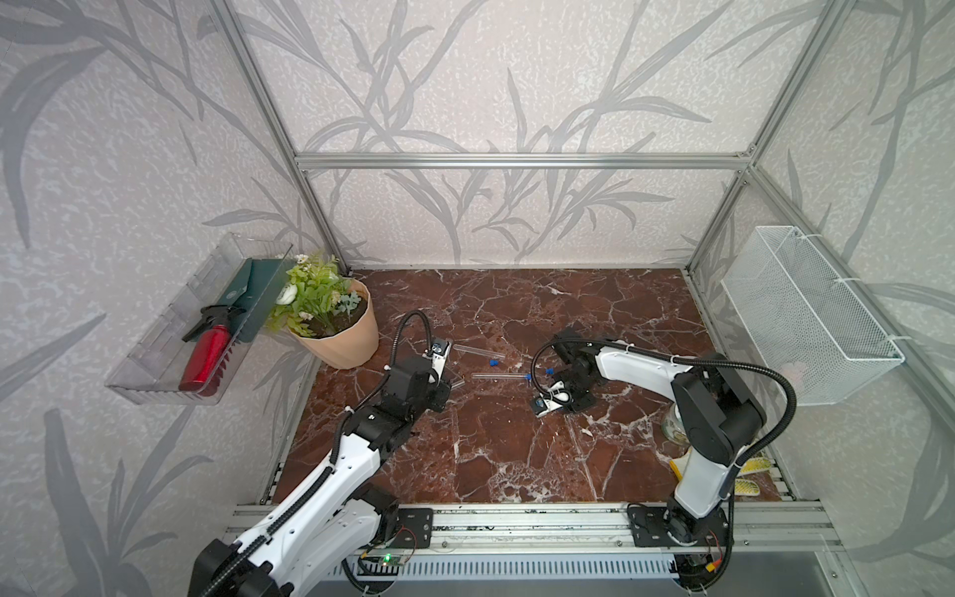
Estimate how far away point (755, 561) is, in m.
0.709
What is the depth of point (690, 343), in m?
1.048
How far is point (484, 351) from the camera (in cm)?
101.7
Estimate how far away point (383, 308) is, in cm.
113.0
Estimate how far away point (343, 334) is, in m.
0.847
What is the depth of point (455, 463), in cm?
83.7
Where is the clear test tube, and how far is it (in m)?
(484, 376), 0.972 m
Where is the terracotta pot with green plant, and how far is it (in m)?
(333, 317), 0.953 m
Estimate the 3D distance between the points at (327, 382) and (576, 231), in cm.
85.1
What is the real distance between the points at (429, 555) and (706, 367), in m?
0.635
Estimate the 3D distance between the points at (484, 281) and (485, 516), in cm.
67.0
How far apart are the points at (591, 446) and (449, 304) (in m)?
0.567
